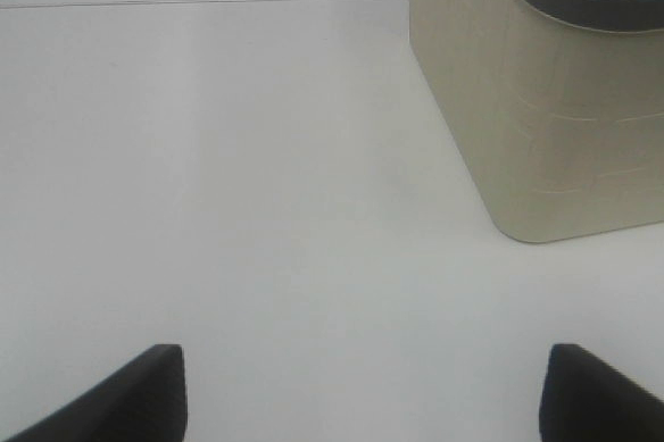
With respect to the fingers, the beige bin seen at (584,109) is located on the right.
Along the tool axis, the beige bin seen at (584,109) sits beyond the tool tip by 0.23 m.
